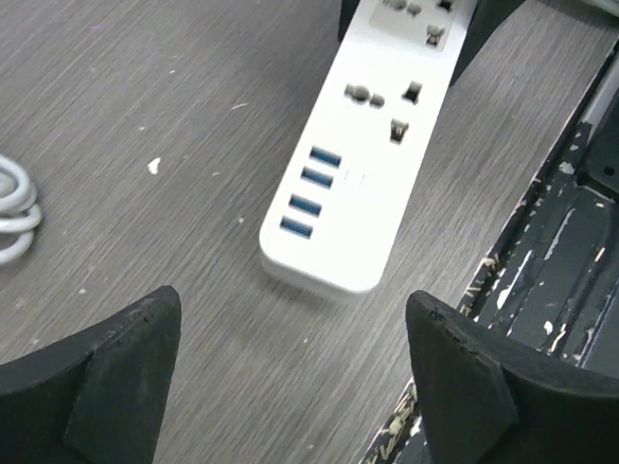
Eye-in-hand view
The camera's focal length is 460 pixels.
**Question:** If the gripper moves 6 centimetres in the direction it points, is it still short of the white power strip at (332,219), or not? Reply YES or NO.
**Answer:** NO

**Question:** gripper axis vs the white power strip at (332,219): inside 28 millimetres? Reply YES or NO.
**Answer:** YES

